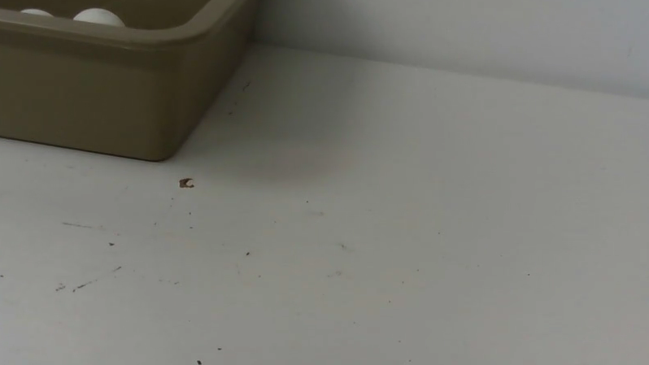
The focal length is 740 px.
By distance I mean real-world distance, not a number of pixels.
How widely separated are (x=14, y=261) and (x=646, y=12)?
453 mm

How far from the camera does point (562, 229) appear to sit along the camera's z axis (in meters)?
0.411

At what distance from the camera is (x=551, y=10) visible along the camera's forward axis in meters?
0.551

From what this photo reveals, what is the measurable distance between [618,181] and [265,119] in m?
0.229

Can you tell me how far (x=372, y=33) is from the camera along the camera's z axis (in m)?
0.586

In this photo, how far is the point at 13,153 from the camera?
43.9 centimetres

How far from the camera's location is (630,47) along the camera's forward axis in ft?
1.824

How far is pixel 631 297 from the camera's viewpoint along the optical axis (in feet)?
1.200

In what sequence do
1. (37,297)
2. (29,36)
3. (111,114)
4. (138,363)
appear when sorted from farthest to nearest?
(111,114) > (29,36) > (37,297) > (138,363)

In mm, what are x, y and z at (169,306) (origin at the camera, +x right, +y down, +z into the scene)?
(-72, 58, 343)

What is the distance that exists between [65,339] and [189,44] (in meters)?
0.152

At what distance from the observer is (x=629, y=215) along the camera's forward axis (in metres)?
0.428

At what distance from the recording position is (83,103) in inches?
16.21

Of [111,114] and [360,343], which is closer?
[360,343]

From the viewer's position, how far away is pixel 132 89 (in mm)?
396

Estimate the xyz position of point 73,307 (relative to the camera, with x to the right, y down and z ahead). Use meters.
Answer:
(-0.115, 0.057, 0.340)

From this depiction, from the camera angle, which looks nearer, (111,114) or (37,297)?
(37,297)

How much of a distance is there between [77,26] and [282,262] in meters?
0.153

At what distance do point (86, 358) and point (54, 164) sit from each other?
0.153 meters

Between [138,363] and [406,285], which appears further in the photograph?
[406,285]

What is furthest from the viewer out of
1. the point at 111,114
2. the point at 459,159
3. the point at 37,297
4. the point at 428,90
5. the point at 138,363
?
the point at 428,90

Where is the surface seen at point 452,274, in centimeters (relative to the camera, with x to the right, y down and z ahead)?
(6.6, 4.7, 37.3)

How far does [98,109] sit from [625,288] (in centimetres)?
29.6
